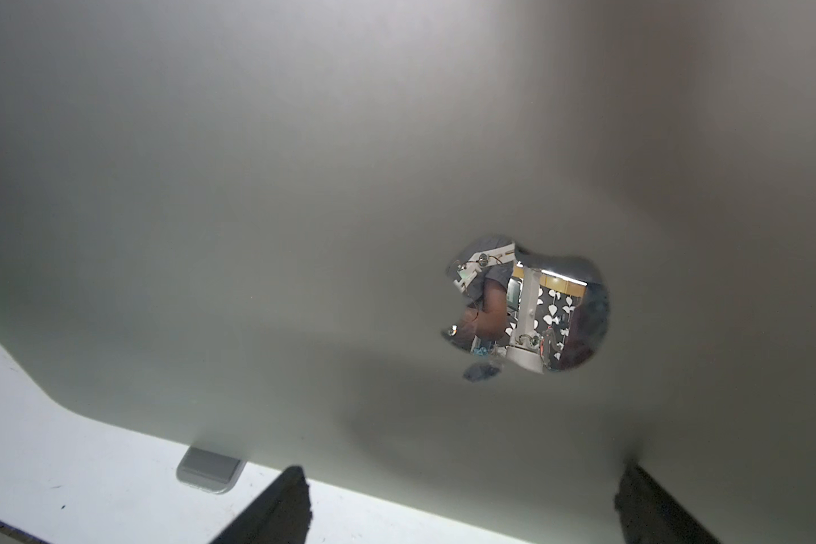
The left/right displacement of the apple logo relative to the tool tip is 0.015 m to the right.
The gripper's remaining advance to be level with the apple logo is 0.007 m.
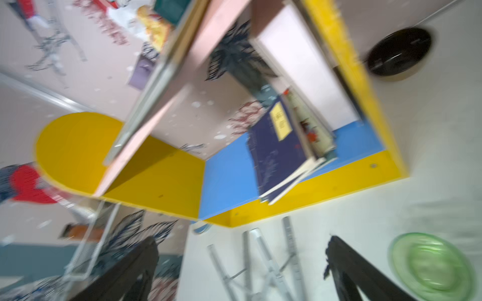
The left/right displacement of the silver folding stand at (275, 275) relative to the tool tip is 0.065 m to the right.
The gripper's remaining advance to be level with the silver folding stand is 0.134 m.
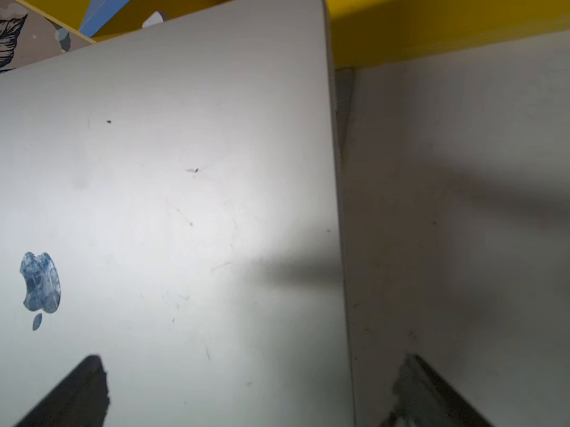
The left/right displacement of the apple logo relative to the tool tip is 0.104 m to the left.
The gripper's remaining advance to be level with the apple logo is 0.072 m.
